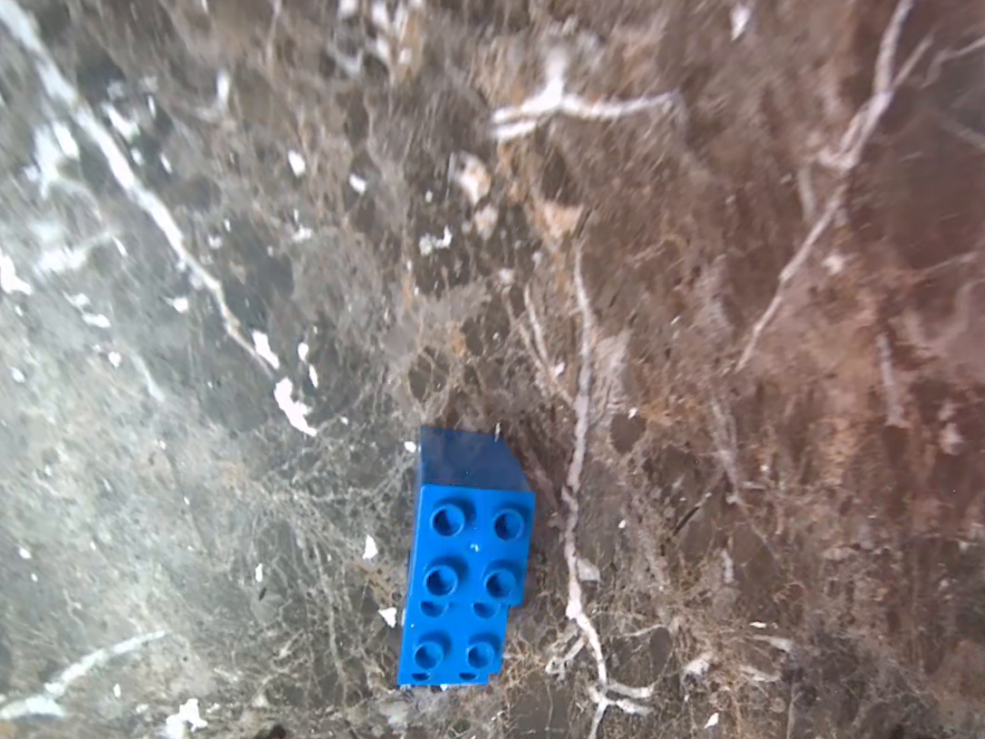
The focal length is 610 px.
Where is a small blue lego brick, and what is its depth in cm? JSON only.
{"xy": [474, 494], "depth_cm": 16.6}
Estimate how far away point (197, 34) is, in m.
0.195
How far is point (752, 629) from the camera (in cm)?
29.6
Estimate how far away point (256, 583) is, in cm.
23.0
